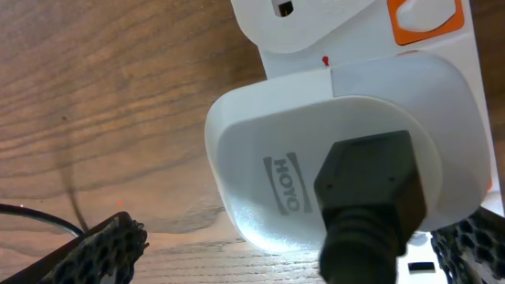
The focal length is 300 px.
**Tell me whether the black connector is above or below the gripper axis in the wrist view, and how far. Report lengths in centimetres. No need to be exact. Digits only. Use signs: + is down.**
-5

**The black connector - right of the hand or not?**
yes

